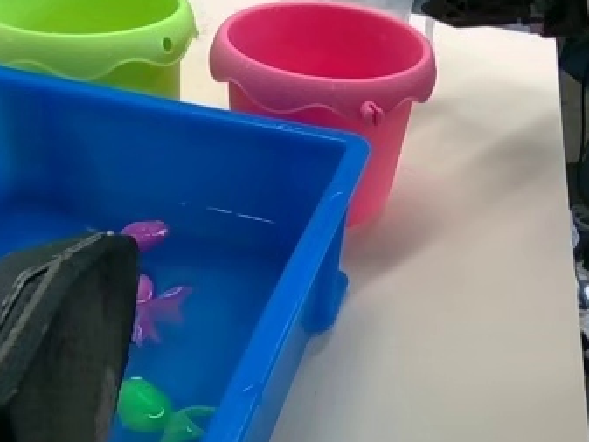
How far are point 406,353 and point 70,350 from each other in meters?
0.241

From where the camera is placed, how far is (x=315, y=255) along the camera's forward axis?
0.724 feet

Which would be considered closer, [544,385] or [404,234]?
[544,385]

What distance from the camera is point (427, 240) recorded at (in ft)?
1.214

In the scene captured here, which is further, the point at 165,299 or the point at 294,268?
the point at 165,299

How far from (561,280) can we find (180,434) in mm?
216

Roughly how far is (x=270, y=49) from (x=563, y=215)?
189mm

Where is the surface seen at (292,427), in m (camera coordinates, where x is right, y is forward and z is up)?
(-0.001, 0.253, -0.078)

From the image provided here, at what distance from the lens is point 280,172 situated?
0.301 m

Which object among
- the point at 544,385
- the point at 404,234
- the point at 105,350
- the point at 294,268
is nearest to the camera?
the point at 105,350

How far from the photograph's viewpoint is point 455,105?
1.530 feet

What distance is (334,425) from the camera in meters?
0.256

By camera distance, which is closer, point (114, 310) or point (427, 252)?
point (114, 310)

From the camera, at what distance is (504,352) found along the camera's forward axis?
0.302 metres

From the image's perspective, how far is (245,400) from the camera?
0.171 m

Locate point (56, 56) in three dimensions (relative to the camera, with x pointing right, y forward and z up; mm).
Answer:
(-109, 330, 75)

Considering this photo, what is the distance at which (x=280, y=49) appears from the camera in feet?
1.275

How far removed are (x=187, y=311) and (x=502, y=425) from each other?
0.450 feet

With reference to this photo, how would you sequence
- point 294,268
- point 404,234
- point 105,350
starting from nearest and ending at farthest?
1. point 105,350
2. point 294,268
3. point 404,234

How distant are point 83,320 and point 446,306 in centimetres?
27.1

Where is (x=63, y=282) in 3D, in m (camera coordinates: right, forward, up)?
(-0.024, 0.071, -0.006)

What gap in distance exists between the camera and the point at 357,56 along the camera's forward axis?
384 mm

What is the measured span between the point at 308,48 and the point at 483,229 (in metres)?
0.140
